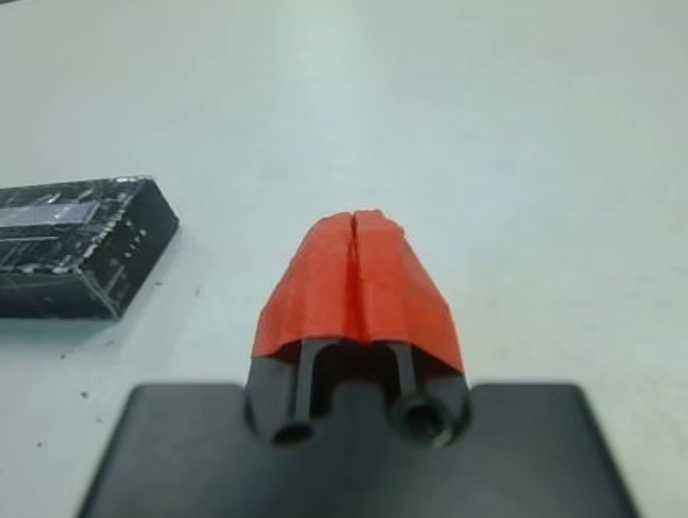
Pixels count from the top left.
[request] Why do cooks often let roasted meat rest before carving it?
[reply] Resting helps the meat hold on to its juices when it is cut.
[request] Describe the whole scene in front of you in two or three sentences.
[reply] I see a pale, smooth surface with my black gripper reaching over it, its red-covered fingertips pressed together. On the left, partly out of view, is a dark rectangular object with scuffed edges and light markings. A few dark specks are scattered on the surface near it, and the rest looks mostly empty.
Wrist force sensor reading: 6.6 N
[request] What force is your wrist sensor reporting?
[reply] 6.6 N
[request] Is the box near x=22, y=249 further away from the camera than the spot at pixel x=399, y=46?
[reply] No
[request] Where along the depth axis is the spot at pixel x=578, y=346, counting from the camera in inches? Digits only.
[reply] 4.9
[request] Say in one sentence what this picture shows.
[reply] My closed gripper with red-covered fingertips is over a pale, smooth surface, with a worn black block-like object at the left edge.
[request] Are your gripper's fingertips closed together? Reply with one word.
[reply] Yes
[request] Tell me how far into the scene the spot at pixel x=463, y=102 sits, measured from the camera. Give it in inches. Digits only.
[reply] 9.3
